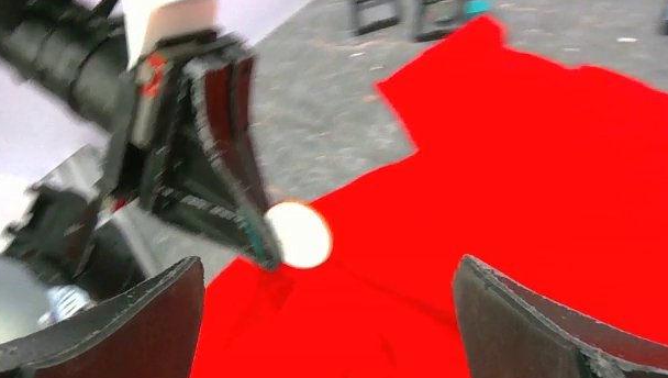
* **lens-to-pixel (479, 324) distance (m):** 0.122
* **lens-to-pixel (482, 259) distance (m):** 0.421
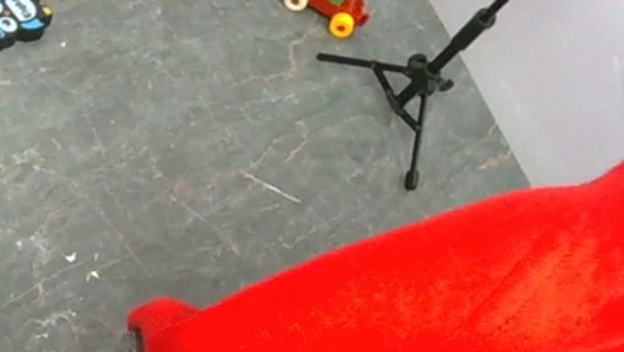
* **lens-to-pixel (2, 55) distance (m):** 0.679
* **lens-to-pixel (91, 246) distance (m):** 0.628
